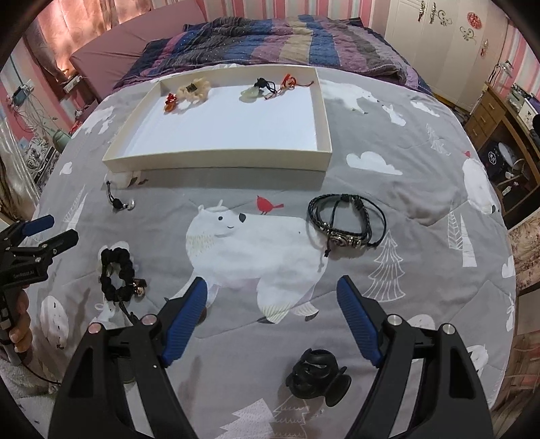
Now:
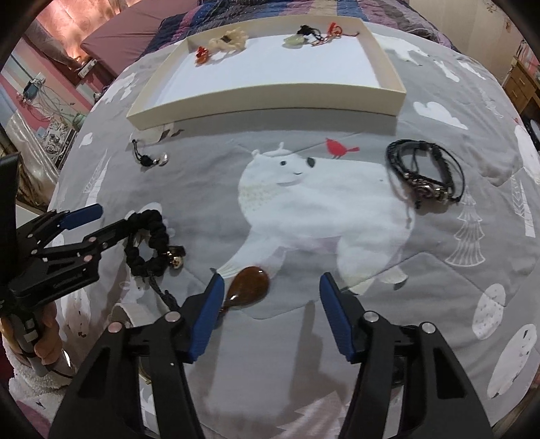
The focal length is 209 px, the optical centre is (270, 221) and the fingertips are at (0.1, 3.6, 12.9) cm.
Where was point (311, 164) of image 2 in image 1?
[242, 219]
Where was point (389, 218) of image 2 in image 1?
[303, 264]
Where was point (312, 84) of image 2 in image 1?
[250, 150]
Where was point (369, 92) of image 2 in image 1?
[298, 154]
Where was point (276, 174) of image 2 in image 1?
[214, 227]
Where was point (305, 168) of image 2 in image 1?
[237, 222]
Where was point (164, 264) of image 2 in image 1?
[130, 293]
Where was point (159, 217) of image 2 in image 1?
[127, 254]
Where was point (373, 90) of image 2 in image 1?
[301, 152]
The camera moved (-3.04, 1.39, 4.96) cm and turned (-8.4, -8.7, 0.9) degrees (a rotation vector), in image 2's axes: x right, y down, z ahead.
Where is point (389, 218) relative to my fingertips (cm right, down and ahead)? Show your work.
In image 1: (303, 264)
Lens distortion: too large to triangulate
Estimated depth ~ 14.2 cm
Right of the camera ~ 9.2 cm
Down from the camera ~ -0.2 cm
From the fingertips = (right, down, depth) - fingertips = (9.2, -0.2, 14.2) - (0.1, 3.6, 12.9) = (9.1, -3.8, 1.3) cm
Would the fingertips close on that exact spot? no
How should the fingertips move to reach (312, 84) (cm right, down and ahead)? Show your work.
In image 1: (250, 150)
Lens distortion: too large to triangulate
Estimated depth ~ 15.3 cm
Right of the camera ~ 3.7 cm
Down from the camera ~ -12.2 cm
From the fingertips = (right, down, depth) - fingertips = (3.7, -12.2, 15.3) - (0.1, 3.6, 12.9) = (3.6, -15.8, 2.4) cm
Would the fingertips close on that exact spot? no
